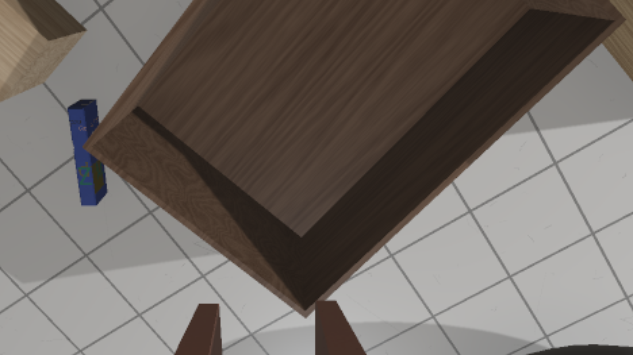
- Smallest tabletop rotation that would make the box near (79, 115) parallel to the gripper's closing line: 89 degrees
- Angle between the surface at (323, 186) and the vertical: 90 degrees
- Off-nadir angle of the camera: 20 degrees
